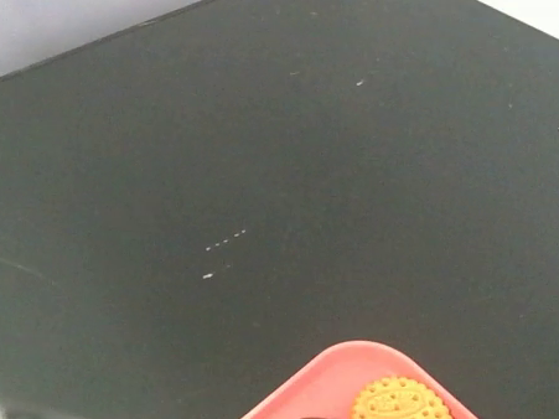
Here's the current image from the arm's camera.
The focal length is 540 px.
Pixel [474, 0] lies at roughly 56.8cm from the camera.
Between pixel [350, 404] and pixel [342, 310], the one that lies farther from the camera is pixel [342, 310].
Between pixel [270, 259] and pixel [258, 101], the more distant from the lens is pixel [258, 101].
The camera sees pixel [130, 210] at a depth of 35.5cm.
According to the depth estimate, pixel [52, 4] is 50.5cm from the camera.
